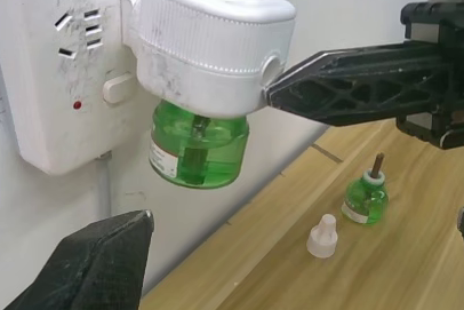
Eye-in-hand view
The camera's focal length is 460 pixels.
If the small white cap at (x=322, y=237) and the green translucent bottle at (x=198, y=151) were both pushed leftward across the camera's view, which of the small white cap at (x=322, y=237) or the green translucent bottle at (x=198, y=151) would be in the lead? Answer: the green translucent bottle
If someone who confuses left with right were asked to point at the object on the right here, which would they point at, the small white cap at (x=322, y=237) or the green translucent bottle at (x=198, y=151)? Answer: the green translucent bottle
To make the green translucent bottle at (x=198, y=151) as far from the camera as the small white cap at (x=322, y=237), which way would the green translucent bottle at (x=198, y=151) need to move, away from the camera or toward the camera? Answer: away from the camera
